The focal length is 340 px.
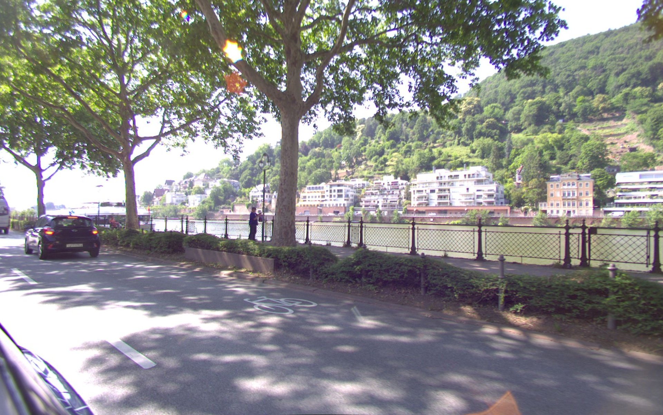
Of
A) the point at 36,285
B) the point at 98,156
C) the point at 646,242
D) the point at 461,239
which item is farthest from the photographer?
the point at 98,156

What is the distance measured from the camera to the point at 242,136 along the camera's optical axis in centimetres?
2517

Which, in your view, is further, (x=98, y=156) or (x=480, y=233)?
(x=98, y=156)

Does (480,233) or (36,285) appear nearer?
(36,285)

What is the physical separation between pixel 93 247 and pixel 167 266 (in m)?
3.15

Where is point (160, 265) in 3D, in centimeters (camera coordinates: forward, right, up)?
(1063, -511, -178)

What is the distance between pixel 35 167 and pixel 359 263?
3992cm

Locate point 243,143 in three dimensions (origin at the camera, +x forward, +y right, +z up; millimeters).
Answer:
(26708, -6400, 4741)

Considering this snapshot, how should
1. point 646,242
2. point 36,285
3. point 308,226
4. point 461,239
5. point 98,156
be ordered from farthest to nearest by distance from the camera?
1. point 98,156
2. point 308,226
3. point 461,239
4. point 646,242
5. point 36,285

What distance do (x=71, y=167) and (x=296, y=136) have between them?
1718 inches

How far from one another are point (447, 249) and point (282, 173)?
19.9 ft

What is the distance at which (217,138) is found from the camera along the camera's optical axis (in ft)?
87.0

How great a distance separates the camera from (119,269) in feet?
31.4

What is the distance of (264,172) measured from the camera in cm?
1444

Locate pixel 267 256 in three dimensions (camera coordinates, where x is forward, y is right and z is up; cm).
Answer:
(870, -150, -123)

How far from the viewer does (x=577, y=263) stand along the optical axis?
9.25 m

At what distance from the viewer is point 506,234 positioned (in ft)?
33.9

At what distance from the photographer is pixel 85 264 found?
10560mm

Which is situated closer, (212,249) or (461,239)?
(212,249)

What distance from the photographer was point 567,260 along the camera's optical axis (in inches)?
373

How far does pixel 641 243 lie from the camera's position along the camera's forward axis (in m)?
8.87

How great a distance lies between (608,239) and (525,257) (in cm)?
208

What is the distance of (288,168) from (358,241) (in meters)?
4.42
